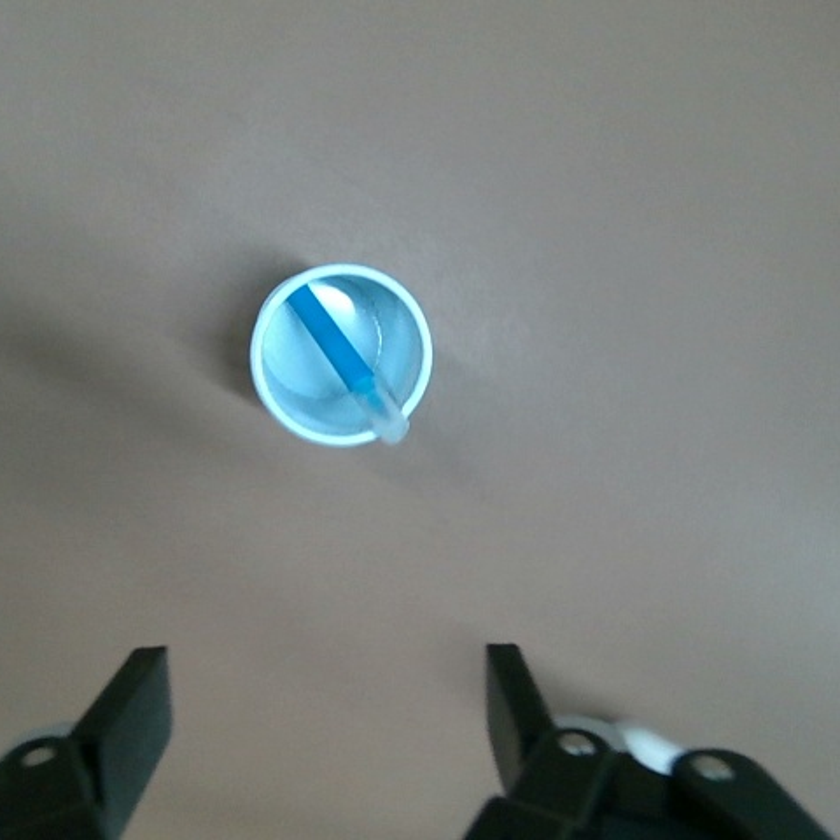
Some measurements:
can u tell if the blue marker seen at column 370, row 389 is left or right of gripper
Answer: Right
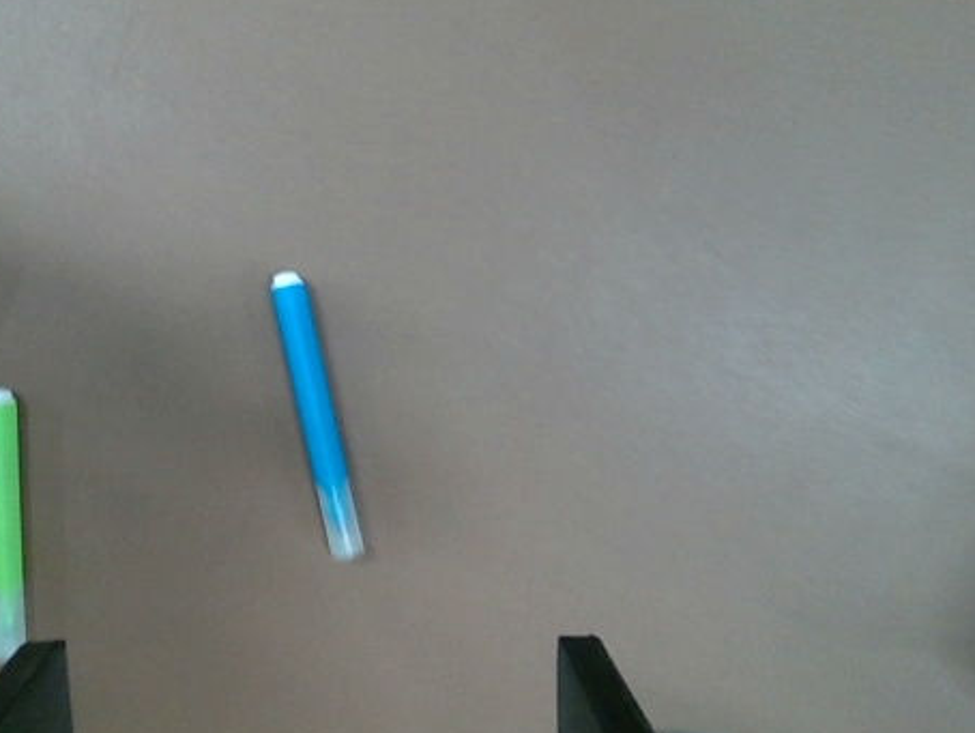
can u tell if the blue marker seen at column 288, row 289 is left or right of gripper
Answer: Left
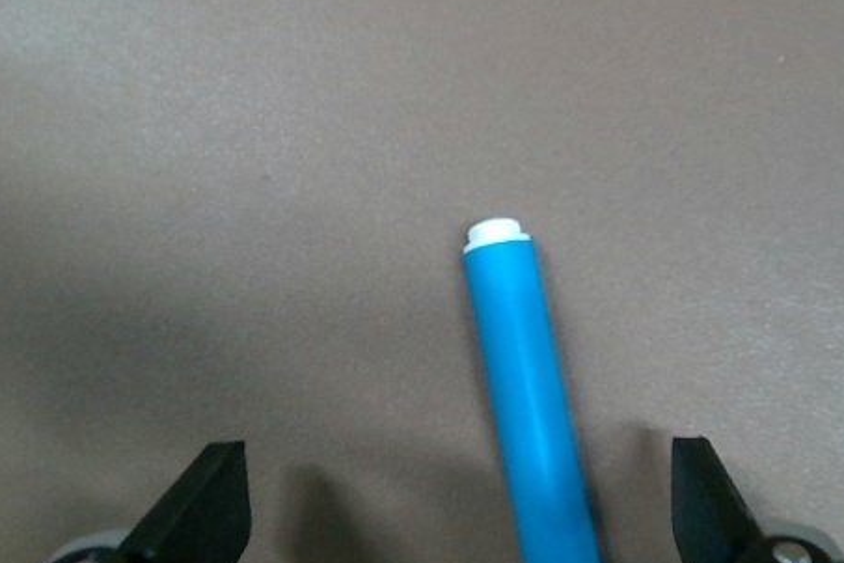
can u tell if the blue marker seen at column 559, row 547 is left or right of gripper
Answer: Right
